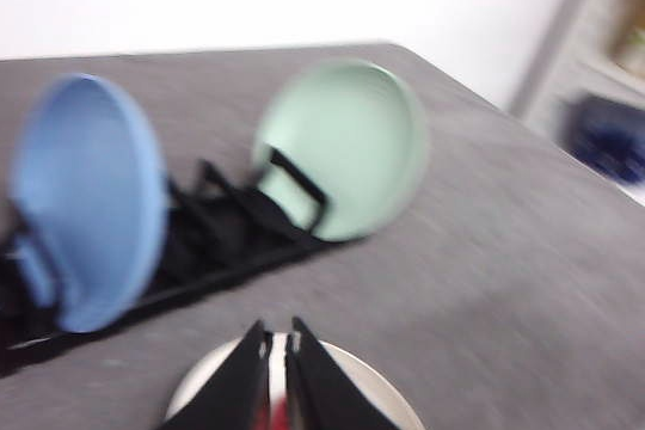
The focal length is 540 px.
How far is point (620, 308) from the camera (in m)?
0.653
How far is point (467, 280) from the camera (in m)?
0.628
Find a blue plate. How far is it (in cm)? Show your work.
Position in the image: (88, 171)
Opposite edges: (80, 76), (98, 328)
Span in pixels = √((98 − 80)² + (328 − 76)²) = 253 px
True span ≈ 19.7 cm
Distance = focal length × true span / span in pixels = 540 × 19.7 / 253 = 42.0 cm
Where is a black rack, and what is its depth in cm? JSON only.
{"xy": [210, 251], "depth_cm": 48.2}
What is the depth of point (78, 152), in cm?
46.9
